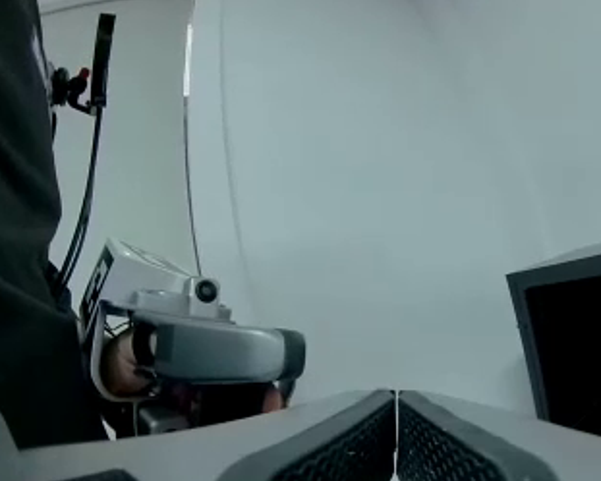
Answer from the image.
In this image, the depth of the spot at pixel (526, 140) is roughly 31.6 inches.
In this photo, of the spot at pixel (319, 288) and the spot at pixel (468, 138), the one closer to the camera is the spot at pixel (319, 288).
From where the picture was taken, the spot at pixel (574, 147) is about 24.7 inches away.
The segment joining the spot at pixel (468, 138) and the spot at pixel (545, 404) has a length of 38.3 inches.
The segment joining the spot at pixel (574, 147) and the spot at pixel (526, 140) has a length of 7.6 inches.
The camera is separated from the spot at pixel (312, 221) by 30.8 inches.
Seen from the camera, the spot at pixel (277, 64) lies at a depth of 35.7 inches.
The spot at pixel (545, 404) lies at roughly 15.3 inches from the camera.
